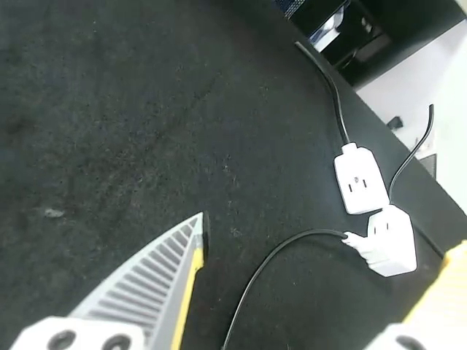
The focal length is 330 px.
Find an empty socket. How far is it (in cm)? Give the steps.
Position in the image: (358, 182)
Edge pixels: (349, 143), (369, 212)
Apparent span = sqrt((369 - 349)^2 + (212 - 143)^2) = 72 px
Actual span: about 5.9 cm
Distance from the camera = focal length * actual span / apparent span = 330 * 5.9 / 72 = 27.0 cm
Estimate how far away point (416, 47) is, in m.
1.230
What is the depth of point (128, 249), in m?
0.164
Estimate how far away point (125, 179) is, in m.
0.176
